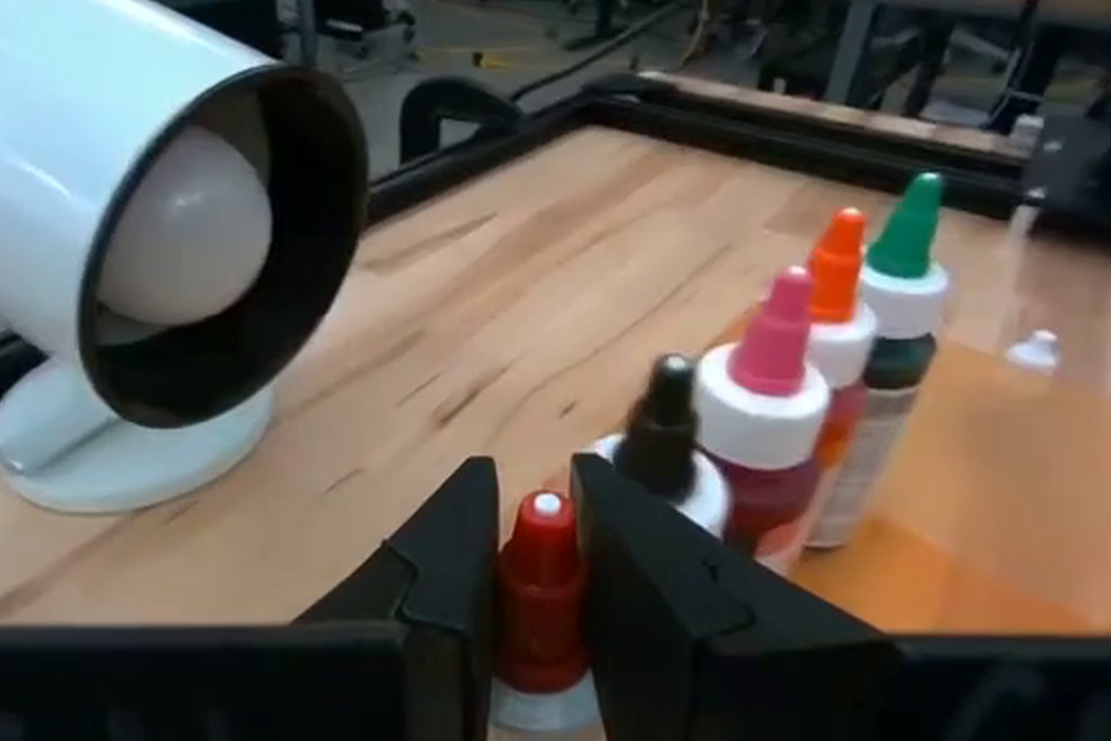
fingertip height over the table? 0.111 meters.
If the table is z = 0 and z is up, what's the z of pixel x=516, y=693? 0.104 meters.
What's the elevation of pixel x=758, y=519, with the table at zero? 0.076 meters.
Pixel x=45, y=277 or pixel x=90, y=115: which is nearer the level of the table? Pixel x=45, y=277.
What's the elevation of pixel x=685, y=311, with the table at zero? 0.000 meters.
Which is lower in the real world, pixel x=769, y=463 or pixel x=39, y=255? Pixel x=769, y=463.
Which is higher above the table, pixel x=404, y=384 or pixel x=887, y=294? Pixel x=887, y=294.
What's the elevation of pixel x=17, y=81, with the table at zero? 0.143 meters.
